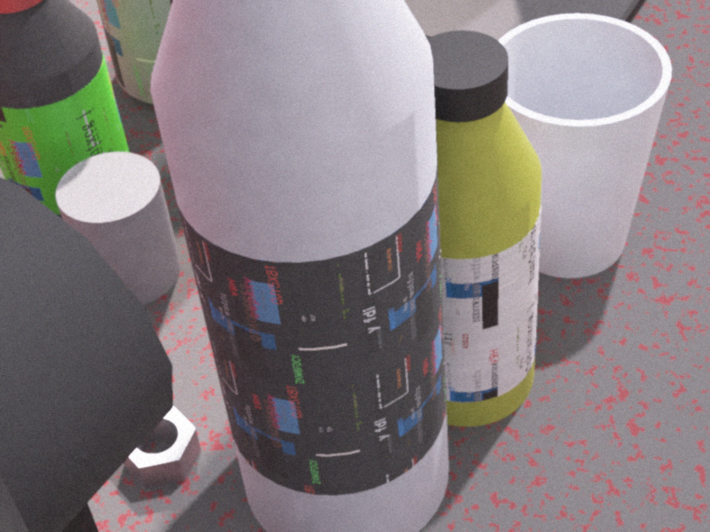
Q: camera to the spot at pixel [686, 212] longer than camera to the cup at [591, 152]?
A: Yes.
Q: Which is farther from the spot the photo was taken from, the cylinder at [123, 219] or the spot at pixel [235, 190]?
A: The cylinder at [123, 219].
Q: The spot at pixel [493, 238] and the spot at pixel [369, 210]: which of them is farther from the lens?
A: The spot at pixel [493, 238].
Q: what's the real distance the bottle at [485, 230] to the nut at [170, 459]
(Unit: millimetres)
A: 148 mm.
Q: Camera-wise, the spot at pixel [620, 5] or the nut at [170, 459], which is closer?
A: The nut at [170, 459].
